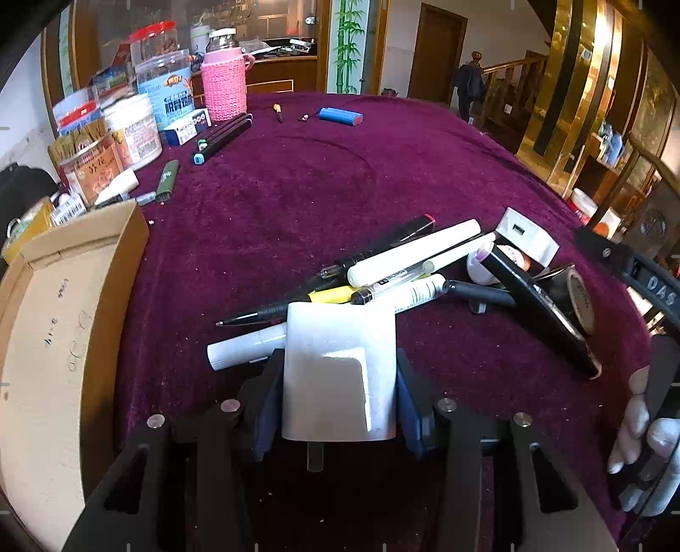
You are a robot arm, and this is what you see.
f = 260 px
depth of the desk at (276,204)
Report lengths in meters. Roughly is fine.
0.21
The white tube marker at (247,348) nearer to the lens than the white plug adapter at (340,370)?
no
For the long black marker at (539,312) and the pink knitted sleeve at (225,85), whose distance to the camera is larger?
pink knitted sleeve
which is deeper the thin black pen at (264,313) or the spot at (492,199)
spot at (492,199)
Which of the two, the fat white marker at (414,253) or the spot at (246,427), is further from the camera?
fat white marker at (414,253)
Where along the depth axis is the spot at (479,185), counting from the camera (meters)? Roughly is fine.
0.27
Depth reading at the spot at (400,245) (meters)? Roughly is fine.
0.16
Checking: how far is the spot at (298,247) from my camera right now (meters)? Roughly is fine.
0.18
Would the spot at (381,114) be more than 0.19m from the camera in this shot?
yes
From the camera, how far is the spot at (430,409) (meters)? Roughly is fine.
0.07
